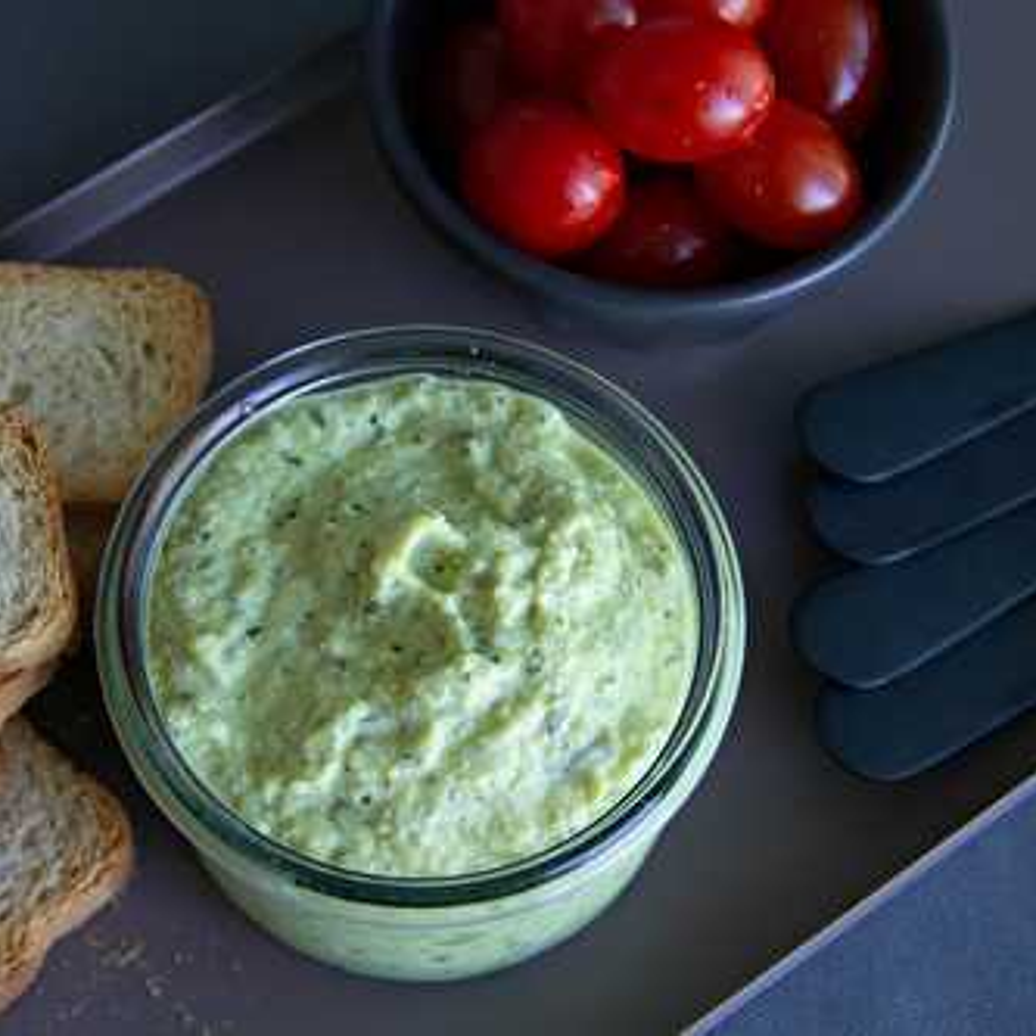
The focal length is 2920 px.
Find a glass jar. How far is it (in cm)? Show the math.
Location: (465, 900)
Edge pixels: (409, 975), (446, 328)
Size in the image = √((446 − 409)² + (975 − 328)²) = 648 px
True size ≈ 9.3 cm
Depth = focal length × true size ÷ size in the image = 2920 × 9.3 ÷ 648 = 41.9 cm
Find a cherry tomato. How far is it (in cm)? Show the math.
Location: (679, 88)
Edge pixels: (586, 91), (773, 85)
Size in the image = √((773 − 586)² + (91 − 85)²) = 187 px
True size ≈ 2.8 cm
Depth = focal length × true size ÷ size in the image = 2920 × 2.8 ÷ 187 = 43.7 cm
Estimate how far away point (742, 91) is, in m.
0.44
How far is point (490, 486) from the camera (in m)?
0.41
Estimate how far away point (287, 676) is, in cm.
39.6
